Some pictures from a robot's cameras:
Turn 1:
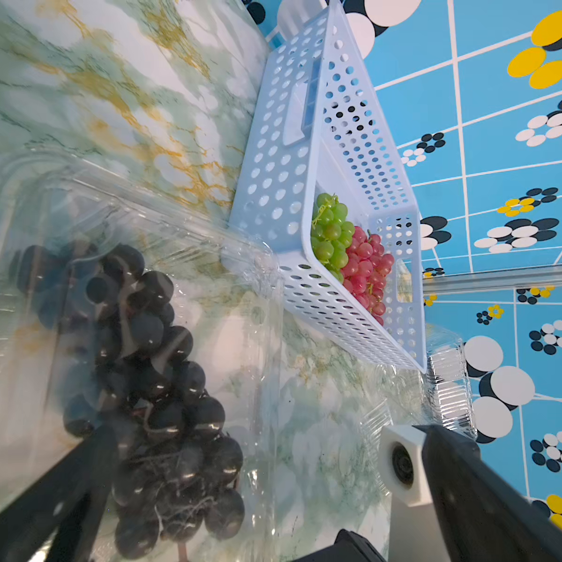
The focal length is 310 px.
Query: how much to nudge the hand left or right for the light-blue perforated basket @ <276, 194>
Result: 10mm right
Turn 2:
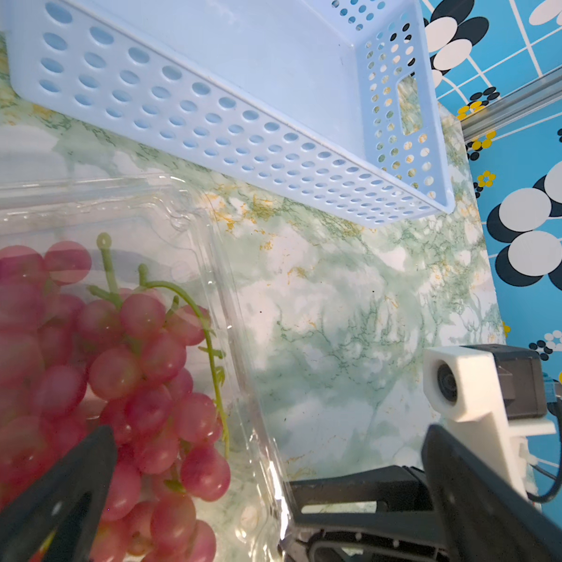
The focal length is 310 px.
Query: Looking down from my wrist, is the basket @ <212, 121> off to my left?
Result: yep
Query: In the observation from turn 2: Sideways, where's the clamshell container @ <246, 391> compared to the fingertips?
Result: 11mm left
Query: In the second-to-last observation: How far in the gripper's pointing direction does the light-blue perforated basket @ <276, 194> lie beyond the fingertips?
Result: approximately 158mm
